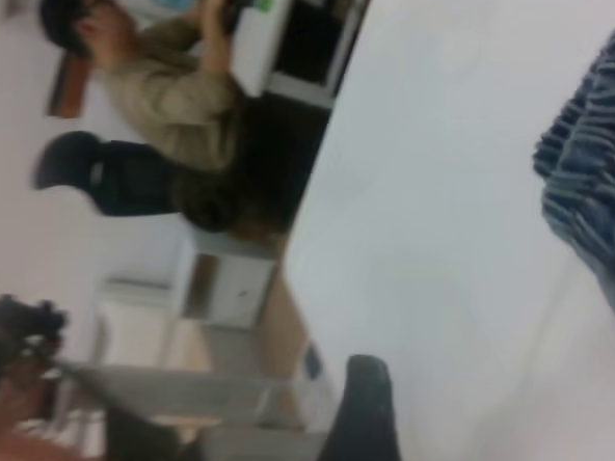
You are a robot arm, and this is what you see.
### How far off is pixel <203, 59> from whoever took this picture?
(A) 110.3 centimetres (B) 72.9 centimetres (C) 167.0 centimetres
(C) 167.0 centimetres

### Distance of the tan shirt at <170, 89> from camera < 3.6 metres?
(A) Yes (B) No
(A) Yes

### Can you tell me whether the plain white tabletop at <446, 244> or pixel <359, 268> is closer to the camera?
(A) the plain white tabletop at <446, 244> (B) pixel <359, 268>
(A) the plain white tabletop at <446, 244>

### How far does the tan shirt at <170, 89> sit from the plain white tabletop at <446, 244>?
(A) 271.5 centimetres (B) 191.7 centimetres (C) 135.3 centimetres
(C) 135.3 centimetres

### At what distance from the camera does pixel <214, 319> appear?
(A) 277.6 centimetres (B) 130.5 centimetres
(A) 277.6 centimetres

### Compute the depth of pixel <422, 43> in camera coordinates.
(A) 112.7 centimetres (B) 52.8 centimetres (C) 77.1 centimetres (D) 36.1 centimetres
(B) 52.8 centimetres

